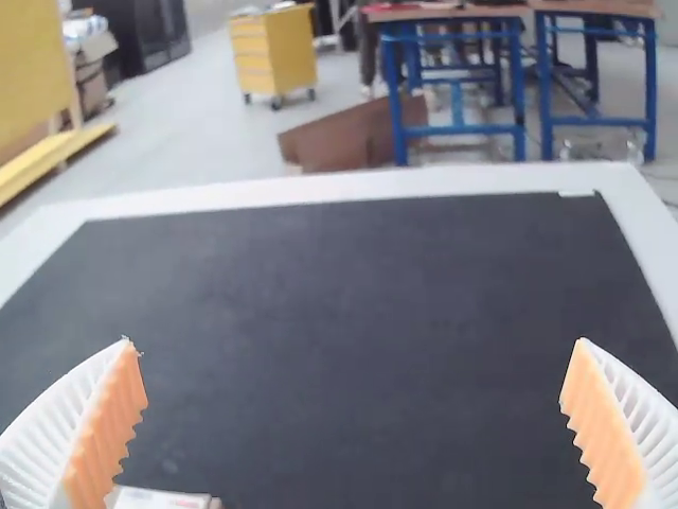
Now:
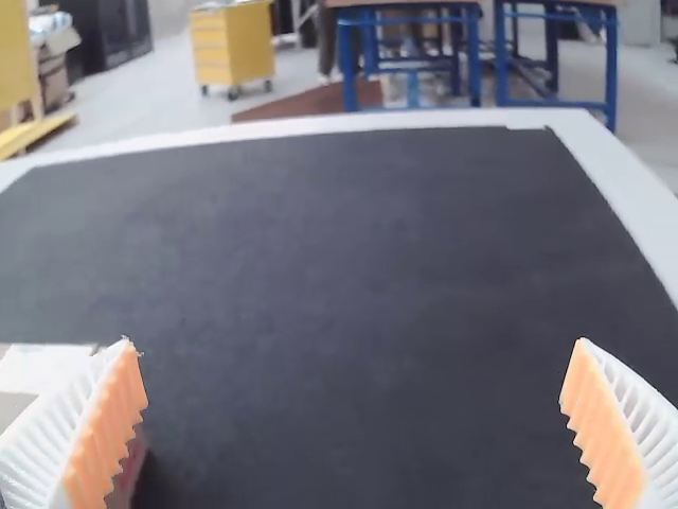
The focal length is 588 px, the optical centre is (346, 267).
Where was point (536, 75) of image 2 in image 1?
[576, 85]
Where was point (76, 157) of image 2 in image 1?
[129, 209]
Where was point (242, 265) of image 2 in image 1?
[313, 366]
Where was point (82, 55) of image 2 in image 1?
[119, 56]
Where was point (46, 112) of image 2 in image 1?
[85, 120]
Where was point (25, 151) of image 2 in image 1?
[66, 164]
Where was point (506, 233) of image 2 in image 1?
[557, 333]
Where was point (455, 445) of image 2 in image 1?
out of view
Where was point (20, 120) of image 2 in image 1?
[59, 129]
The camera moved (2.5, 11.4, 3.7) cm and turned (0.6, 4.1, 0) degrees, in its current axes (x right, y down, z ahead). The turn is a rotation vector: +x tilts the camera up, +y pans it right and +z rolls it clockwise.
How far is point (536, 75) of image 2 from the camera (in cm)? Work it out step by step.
Same point in image 1: (576, 85)
Lens distortion: too large to triangulate
Depth by eye: about 424.5 cm
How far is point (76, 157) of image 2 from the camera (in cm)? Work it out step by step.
Same point in image 1: (129, 209)
Lens distortion: too large to triangulate
Depth by eye: about 103.6 cm
